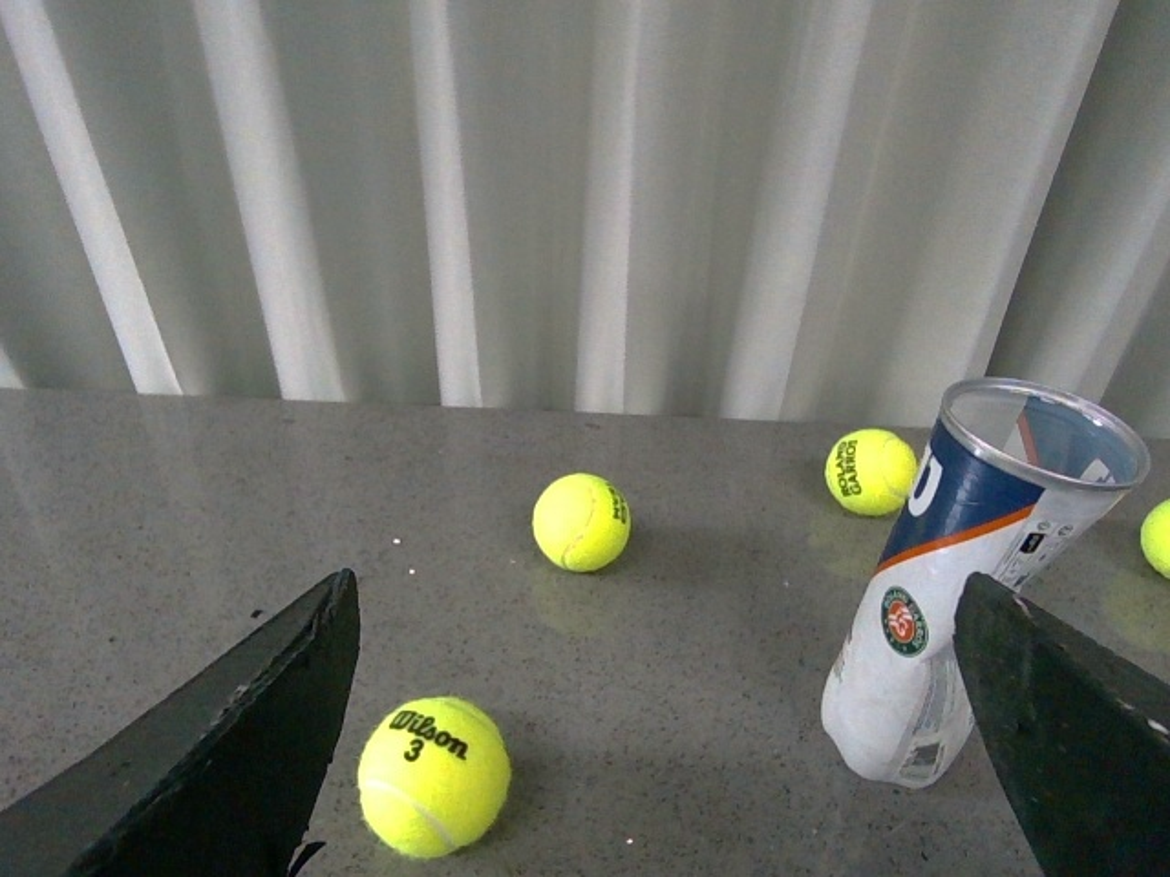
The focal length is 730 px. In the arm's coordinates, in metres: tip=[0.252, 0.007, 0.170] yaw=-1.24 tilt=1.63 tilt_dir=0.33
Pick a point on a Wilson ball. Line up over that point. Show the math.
Wilson ball: pixel (436, 777)
Where the gripper would land: below the picture
Gap right in the picture ≈ -0.066 m
Gap up in the picture ≈ 0.136 m
Picture right, in the arm's axes = (cos(yaw), sin(yaw)) = (cos(-1.24), sin(-1.24)) = (0.325, -0.946)
Picture up, in the arm's axes = (-sin(yaw), cos(yaw)) = (0.946, 0.325)
Move = gap right · picture right + gap up · picture up = -0.066 · (0.325, -0.946) + 0.136 · (0.946, 0.325) = (0.107, 0.107) m
New position = tip + move = (0.252, 0.007) + (0.107, 0.107) = (0.359, 0.114) m
Length of the move = √(0.107² + 0.107²) = 0.151 m
Lined up before moving (within 0.02 m)? 0.151 ≥ 0.02, so no
